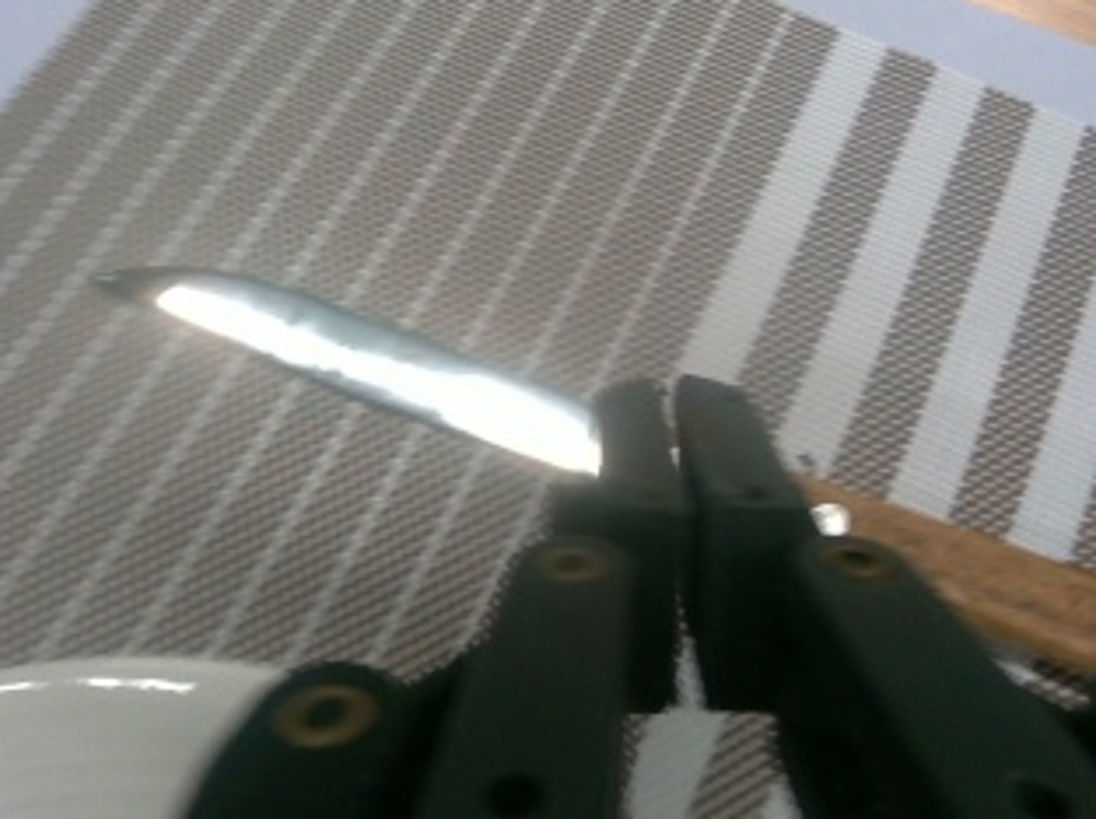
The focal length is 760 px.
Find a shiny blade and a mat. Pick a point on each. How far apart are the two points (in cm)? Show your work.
Shiny blade: at (355, 362), depth ≈ 14.6 cm
Mat: at (467, 190), depth ≈ 15.7 cm
Gap across the image ≈ 4.1 cm
Depth gap = 15.7 - 14.6 = 1.1 cm
Straight-line distance = √(gap across the image² + depth gap²) = √(4.1² + 1.1²) = 4.2 cm
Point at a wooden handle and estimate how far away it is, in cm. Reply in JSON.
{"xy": [1020, 596], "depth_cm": 12.3}
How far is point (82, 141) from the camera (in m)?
0.159
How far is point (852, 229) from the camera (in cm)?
15.5
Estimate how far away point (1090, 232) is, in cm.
15.5
